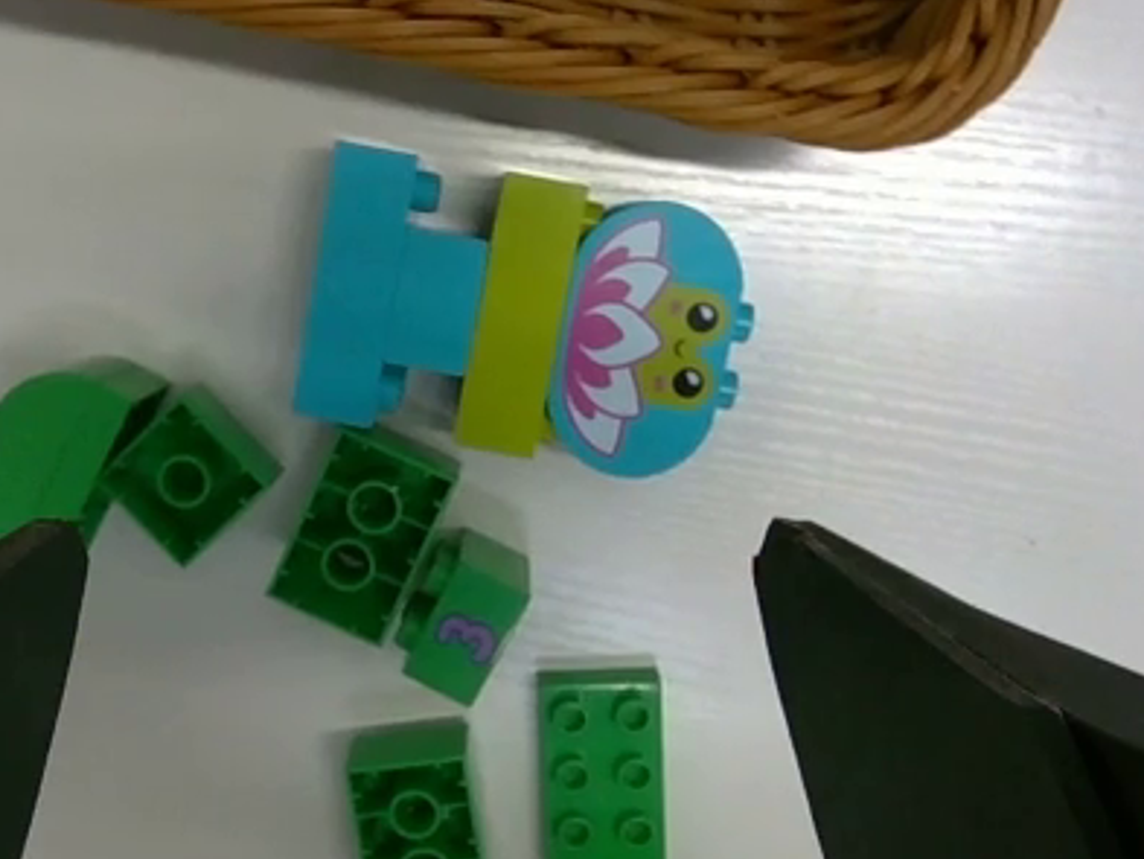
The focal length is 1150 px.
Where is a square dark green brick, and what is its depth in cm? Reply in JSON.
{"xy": [199, 467], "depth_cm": 27.8}
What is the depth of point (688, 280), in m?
0.255
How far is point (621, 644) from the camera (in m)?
0.300
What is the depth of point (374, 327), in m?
0.261
